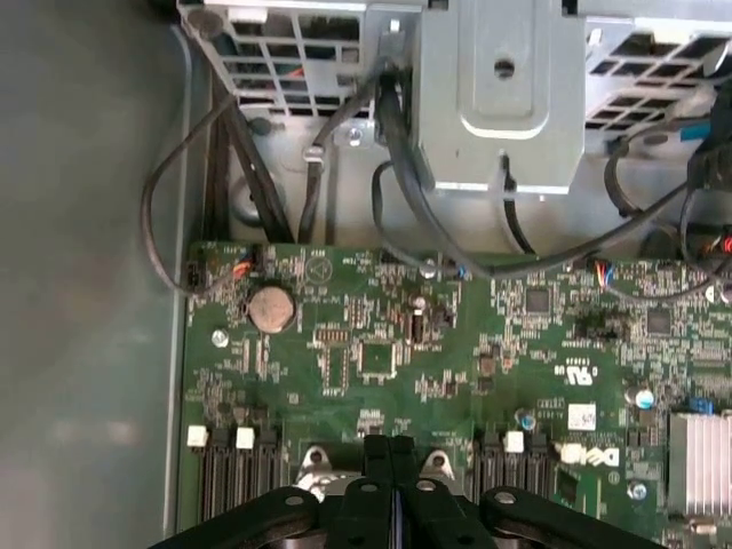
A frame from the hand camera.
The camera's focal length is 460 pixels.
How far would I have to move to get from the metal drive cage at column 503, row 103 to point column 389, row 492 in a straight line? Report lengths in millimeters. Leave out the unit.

110

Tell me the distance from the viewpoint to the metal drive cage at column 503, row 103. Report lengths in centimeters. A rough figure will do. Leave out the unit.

13

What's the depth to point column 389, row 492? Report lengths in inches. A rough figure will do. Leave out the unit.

4

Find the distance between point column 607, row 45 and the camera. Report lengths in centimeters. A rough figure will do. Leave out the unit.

15

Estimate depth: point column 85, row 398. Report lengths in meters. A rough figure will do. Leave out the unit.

0.14

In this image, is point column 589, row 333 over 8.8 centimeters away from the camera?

Yes

